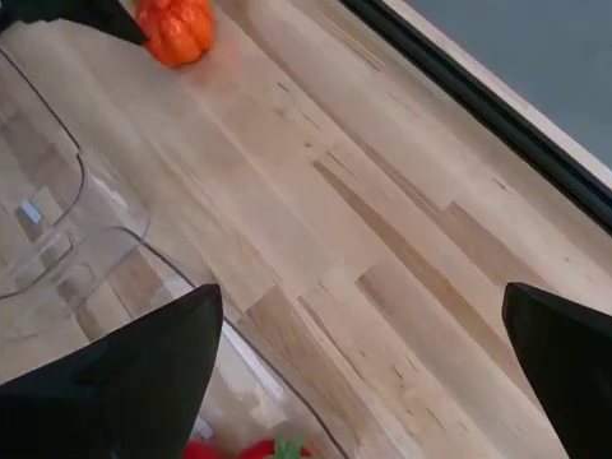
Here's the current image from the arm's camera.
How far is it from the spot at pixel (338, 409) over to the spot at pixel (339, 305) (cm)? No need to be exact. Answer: 8
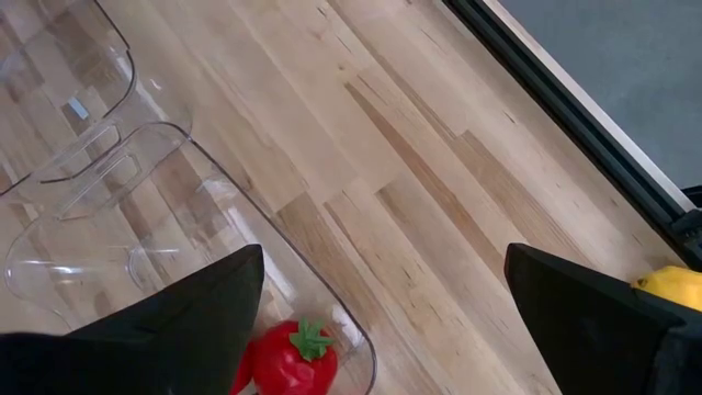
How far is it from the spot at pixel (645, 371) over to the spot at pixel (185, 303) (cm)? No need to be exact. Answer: 8
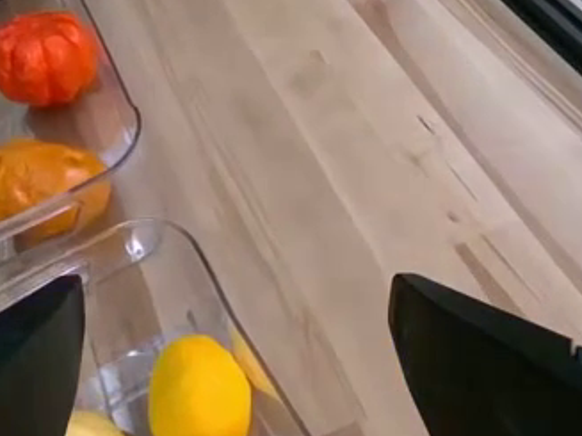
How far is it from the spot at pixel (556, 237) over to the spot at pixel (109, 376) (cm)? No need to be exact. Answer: 27
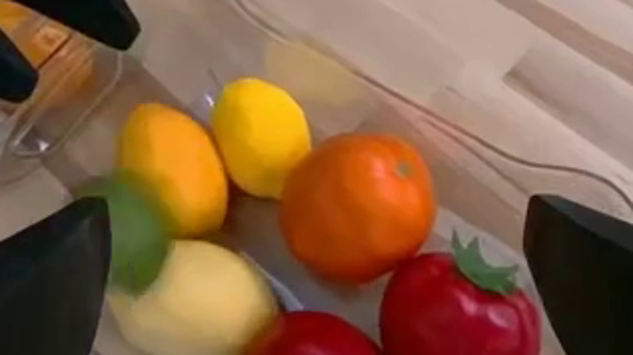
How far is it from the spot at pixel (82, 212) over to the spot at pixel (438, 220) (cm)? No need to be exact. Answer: 28
